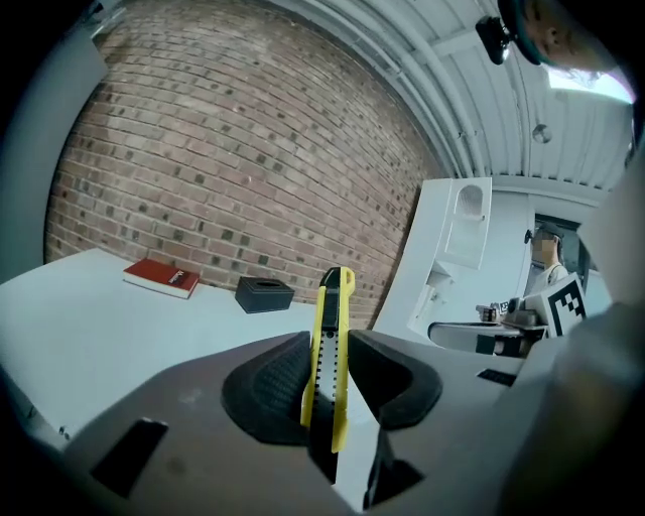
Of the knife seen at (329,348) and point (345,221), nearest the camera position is the knife seen at (329,348).
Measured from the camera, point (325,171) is 0.70 meters away.
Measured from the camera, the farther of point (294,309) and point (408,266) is point (408,266).
